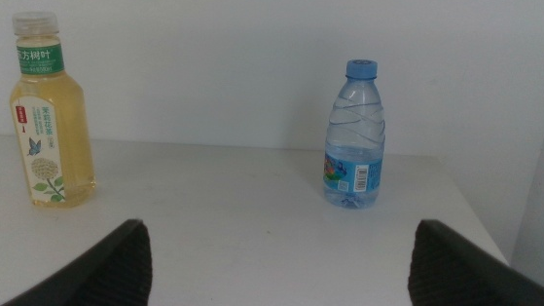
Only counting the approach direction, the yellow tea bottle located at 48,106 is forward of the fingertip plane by 321 mm.
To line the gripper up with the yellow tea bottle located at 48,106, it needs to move 220 mm to the left.
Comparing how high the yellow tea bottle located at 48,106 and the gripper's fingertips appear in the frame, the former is higher.
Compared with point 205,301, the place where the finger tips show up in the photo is higher.
